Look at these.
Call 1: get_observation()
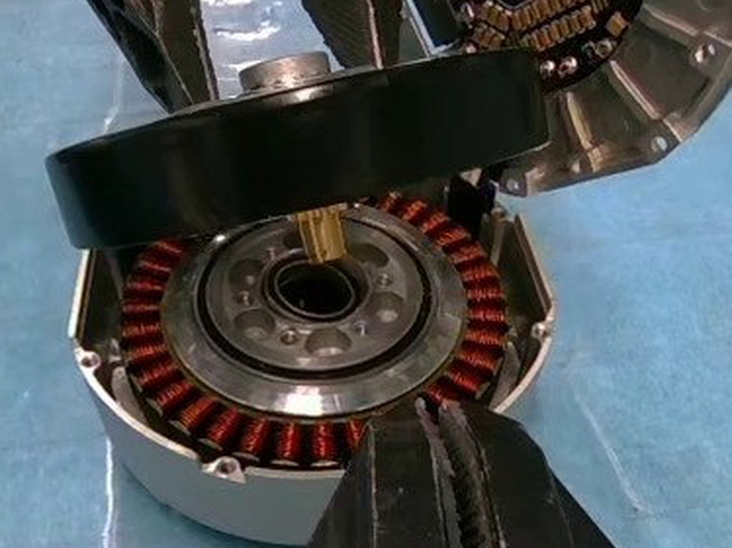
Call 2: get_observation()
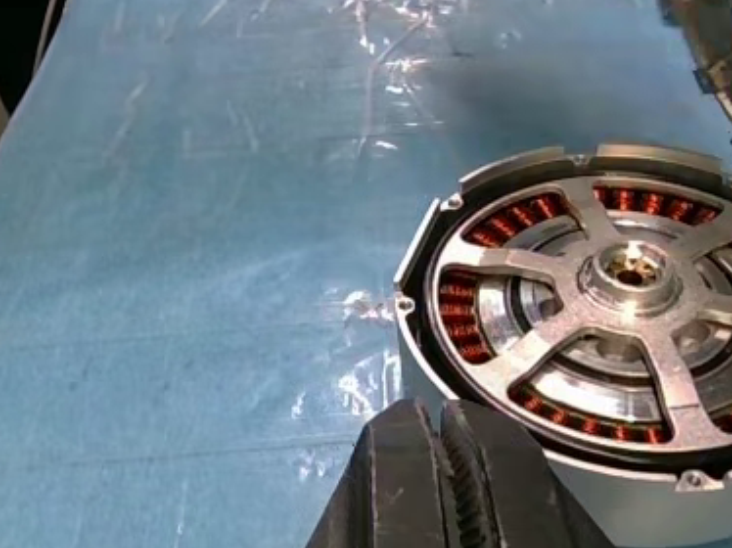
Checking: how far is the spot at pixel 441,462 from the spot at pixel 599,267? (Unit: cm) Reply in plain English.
Looks like 8.5 cm.

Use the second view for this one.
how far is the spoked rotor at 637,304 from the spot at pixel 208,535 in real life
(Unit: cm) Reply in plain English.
Just about 9.9 cm.

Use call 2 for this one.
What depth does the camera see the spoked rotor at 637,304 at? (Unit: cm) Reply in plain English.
That's 14.8 cm.

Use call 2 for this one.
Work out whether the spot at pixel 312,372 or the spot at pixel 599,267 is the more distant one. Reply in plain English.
The spot at pixel 312,372 is further away.

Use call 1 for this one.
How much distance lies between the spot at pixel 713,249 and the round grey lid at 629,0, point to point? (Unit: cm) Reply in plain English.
Roughly 10.0 cm in a straight line.

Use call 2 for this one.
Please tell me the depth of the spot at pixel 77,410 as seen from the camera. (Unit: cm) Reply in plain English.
Depth: 18.4 cm.

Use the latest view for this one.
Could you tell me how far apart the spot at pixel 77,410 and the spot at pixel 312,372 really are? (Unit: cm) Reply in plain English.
Somewhere around 5.8 cm.

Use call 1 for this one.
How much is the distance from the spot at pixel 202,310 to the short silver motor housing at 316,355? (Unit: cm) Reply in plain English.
roughly 2.4 cm

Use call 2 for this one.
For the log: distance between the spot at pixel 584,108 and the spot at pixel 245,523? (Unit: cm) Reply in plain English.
About 17.8 cm, straight-line.

